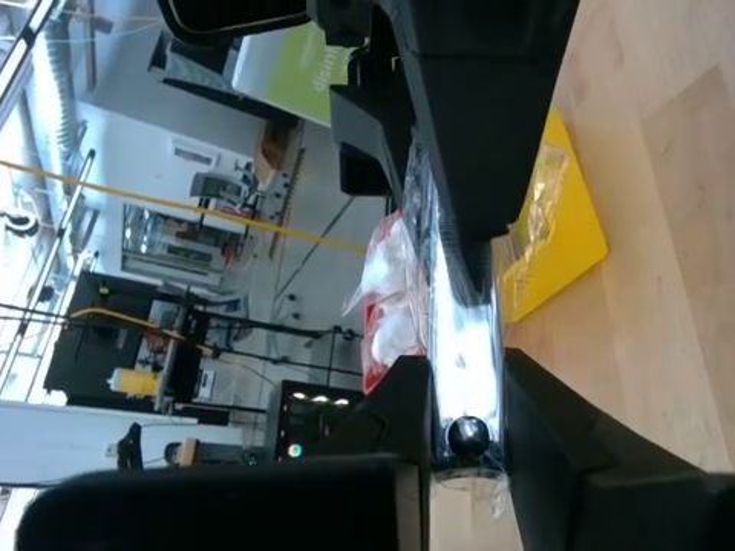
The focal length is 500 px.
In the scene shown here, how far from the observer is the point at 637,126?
27.7 cm

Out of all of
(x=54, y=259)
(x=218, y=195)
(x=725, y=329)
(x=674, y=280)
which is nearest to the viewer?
(x=725, y=329)

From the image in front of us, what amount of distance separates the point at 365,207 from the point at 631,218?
11.035 ft

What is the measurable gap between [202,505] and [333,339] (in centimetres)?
320.3

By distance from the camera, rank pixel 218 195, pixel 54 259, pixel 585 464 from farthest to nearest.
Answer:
1. pixel 218 195
2. pixel 54 259
3. pixel 585 464

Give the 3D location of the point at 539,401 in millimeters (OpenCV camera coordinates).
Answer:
(27, 20, 76)

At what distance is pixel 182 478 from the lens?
0.037m

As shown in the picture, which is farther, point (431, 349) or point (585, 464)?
point (431, 349)

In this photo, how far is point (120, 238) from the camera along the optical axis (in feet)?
15.129

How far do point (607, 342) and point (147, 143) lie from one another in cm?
556.2

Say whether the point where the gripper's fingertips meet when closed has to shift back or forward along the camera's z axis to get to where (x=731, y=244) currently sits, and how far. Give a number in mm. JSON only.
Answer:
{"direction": "forward", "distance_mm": 100}

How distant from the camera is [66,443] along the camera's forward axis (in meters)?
3.245

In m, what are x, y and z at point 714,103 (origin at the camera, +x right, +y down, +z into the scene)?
(0.175, -0.087, 0.232)

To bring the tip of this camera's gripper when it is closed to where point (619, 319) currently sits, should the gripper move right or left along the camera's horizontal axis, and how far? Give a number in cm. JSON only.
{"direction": "right", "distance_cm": 11.5}

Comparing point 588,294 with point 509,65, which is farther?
point 588,294

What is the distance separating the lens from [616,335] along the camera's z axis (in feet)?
0.839

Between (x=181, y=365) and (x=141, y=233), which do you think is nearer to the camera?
(x=181, y=365)

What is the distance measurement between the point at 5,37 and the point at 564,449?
4.999 meters

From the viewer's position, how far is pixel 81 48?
4.651m

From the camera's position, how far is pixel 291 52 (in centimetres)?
47.1

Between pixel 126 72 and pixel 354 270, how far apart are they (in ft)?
11.351

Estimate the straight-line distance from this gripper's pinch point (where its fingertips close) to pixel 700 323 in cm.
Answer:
16.8

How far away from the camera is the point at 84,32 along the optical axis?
4.640 m

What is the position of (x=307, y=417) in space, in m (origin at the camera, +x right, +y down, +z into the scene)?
(-0.293, 0.704, 2.503)

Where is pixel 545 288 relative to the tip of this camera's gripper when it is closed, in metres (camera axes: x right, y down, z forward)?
(0.089, -0.012, 0.191)

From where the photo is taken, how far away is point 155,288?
278.4cm

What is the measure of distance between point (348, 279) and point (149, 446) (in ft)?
5.103
